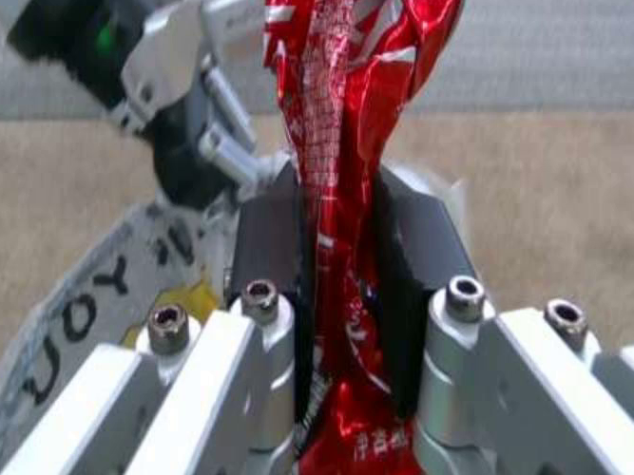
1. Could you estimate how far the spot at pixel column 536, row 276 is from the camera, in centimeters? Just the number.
66.2
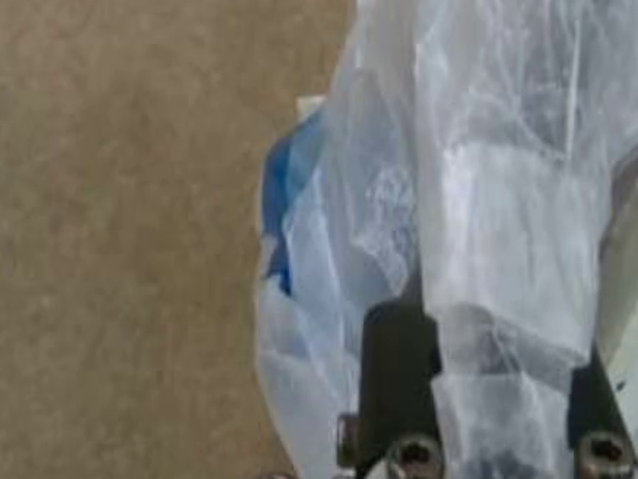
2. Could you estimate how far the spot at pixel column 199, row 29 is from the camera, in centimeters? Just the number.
47.1
